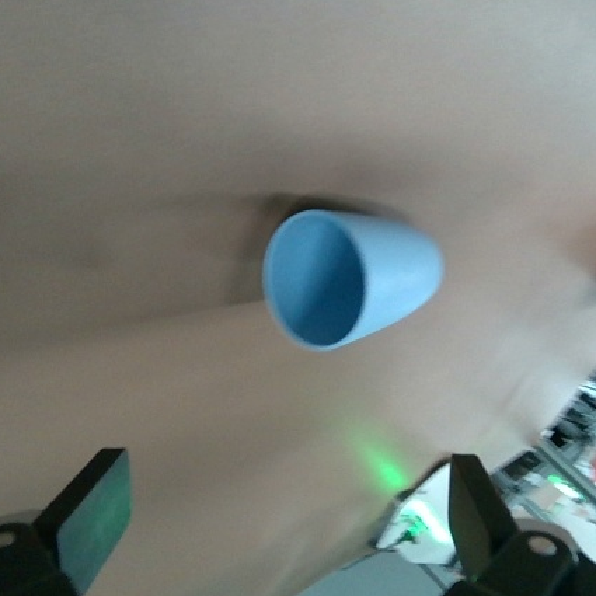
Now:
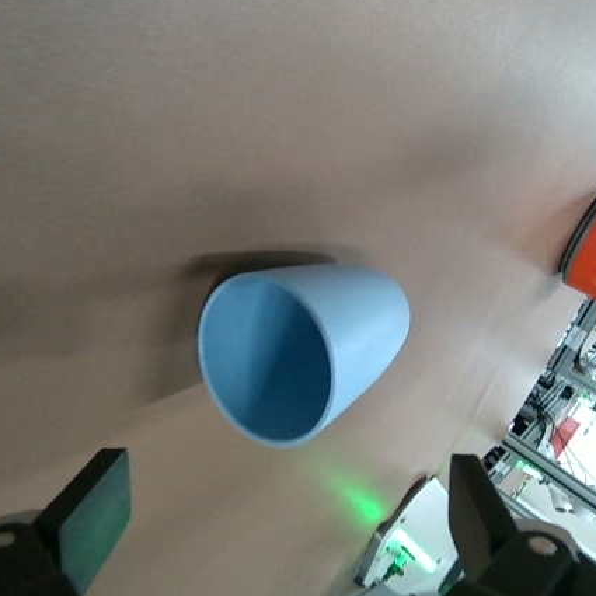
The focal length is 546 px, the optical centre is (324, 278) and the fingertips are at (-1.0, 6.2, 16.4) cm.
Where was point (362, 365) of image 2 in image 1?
[394, 302]
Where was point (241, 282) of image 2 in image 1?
[308, 216]
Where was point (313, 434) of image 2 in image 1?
[343, 343]
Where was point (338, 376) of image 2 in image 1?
[371, 300]
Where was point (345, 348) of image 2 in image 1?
[382, 284]
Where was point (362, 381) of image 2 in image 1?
[392, 315]
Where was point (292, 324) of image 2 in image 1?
[342, 259]
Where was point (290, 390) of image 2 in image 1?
[332, 310]
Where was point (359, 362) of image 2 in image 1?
[392, 299]
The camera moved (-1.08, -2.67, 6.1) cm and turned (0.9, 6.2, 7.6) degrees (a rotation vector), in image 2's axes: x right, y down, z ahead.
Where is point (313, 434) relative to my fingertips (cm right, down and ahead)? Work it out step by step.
In image 1: (343, 343)
Lens distortion: small
Corrected for the turn = (343, 343) rotated by (-0.9, -6.2, -7.6) degrees = (293, 353)
Parallax in y = 353 - 434 = -81 px
Pixels from centre = 353 - 278 = 75 px
Depth = (focal length * move down - pixels from centre * move ahead) / parallax = (546 * (-2.67) - 75 * 6.1) / (-81) = (-1457.82 - 457.5) / (-81) = -1915.32 / (-81) = 23.6 cm
Right of the camera = (x - centre x) * depth / focal length = (313 - 324) * 23.6 / 546 = -0.5 cm
Down from the camera = (y - centre y) * depth / focal length = (434 - 278) * 23.6 / 546 = 6.7 cm
From the fingertips = (right, down, depth) - fingertips = (-0.5, 6.7, 23.6) - (-1.0, 6.2, 16.4) = (0.5, 0.5, 7.2) cm
Would closing now pinch that exact spot? no
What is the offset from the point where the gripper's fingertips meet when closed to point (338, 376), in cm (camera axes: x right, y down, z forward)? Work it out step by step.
In image 1: (371, 300)
Lens distortion: small
Corrected for the turn = (371, 300) rotated by (-0.9, -6.2, -7.6) degrees = (315, 306)
Parallax in y = 306 - 376 = -70 px
Pixels from centre = 306 - 278 = 28 px
Depth = (focal length * move down - pixels from centre * move ahead) / parallax = (546 * (-2.67) - 28 * 6.1) / (-70) = (-1457.82 - 170.8) / (-70) = -1628.62 / (-70) = 23.3 cm
Right of the camera = (x - centre x) * depth / focal length = (338 - 324) * 23.3 / 546 = 0.6 cm
Down from the camera = (y - centre y) * depth / focal length = (376 - 278) * 23.3 / 546 = 4.2 cm
From the fingertips = (right, down, depth) - fingertips = (0.6, 4.2, 23.3) - (-1.0, 6.2, 16.4) = (1.6, -2.0, 6.9) cm
Would closing now pinch that exact spot? no
